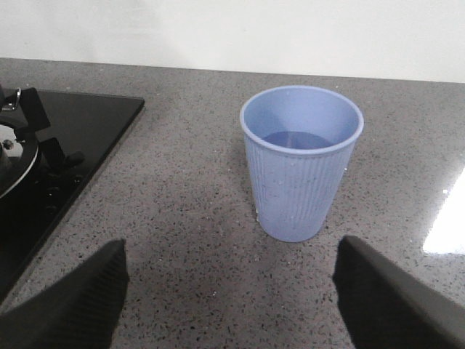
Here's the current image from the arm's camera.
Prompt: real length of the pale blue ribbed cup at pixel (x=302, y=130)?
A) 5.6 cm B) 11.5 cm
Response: B

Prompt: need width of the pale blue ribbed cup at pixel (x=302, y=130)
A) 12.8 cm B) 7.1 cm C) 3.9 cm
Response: B

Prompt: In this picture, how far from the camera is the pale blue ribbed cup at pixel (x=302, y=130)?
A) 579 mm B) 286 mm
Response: B

